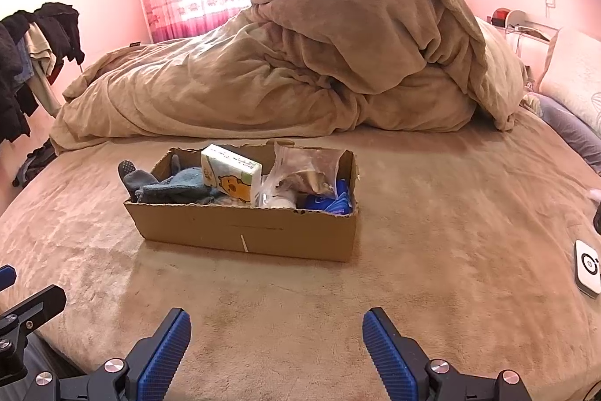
How long is the orange cartoon located at (232, 174) in actual size, in cm? A rough figure will do.
Answer: 7 cm
distance from camera to the heaped tan duvet located at (303, 68), in cm? A rough figure will do.
Answer: 46 cm
Estimate the distance that separates the shallow cardboard box located at (246, 231) and the orange cartoon located at (232, 174). Give it in cm. A rough figure will do.
Answer: 6 cm
